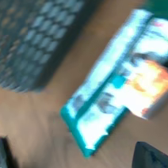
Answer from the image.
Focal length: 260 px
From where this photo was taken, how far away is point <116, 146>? 17.2 inches.
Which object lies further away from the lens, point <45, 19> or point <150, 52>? Point <45, 19>.
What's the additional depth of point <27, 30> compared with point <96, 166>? 4.4 inches.
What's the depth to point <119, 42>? 19.9 inches.
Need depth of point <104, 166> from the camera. 17.3 inches.
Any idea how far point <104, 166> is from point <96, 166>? 0.7 inches.
